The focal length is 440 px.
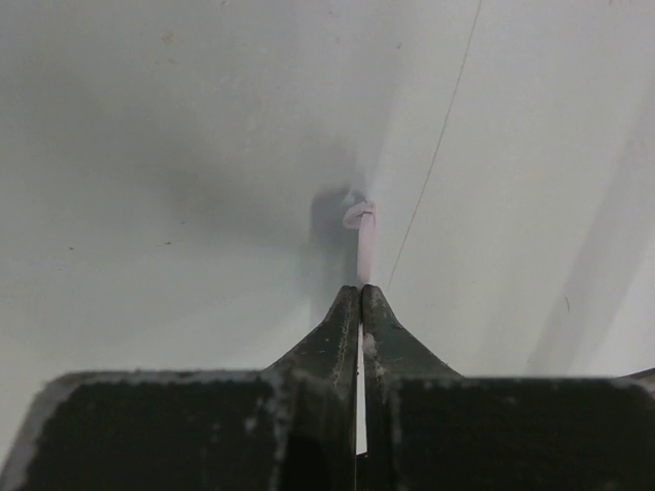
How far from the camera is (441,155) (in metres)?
0.17

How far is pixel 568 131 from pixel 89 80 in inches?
7.43

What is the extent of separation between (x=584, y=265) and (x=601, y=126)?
0.09 m

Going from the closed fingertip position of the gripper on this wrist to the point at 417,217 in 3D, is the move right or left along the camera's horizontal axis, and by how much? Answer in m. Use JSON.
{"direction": "right", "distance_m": 0.024}

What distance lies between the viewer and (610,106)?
0.661 ft

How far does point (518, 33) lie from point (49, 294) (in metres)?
0.17

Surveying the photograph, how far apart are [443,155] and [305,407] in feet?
0.48

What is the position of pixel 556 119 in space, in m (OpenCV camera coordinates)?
(0.102, -0.056, 0.187)

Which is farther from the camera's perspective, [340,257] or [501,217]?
[501,217]

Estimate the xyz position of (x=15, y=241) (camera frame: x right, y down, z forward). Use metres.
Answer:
(-0.076, -0.001, 0.113)

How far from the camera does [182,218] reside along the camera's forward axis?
0.13 m

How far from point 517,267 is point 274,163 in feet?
0.47

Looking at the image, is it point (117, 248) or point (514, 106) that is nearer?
point (117, 248)

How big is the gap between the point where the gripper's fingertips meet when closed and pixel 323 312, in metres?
0.03

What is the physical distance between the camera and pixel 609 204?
0.24m

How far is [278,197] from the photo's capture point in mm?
141

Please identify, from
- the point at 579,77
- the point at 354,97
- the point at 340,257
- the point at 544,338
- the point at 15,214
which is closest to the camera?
the point at 15,214

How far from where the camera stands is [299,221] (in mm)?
148

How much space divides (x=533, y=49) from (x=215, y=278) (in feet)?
0.48

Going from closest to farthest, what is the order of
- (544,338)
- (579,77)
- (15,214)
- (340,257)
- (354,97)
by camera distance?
(15,214), (354,97), (340,257), (579,77), (544,338)

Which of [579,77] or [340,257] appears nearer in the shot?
[340,257]

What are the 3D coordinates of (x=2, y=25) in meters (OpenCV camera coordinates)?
(-0.067, -0.046, 0.096)

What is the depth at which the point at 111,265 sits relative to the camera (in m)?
0.13

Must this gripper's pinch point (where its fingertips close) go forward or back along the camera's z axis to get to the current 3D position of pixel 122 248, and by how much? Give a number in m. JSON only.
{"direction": "back", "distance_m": 0.024}

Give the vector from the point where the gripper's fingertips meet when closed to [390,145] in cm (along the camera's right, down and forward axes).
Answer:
(1.0, -5.3, 0.3)

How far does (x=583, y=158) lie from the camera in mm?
208

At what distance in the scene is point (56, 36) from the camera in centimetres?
10.1
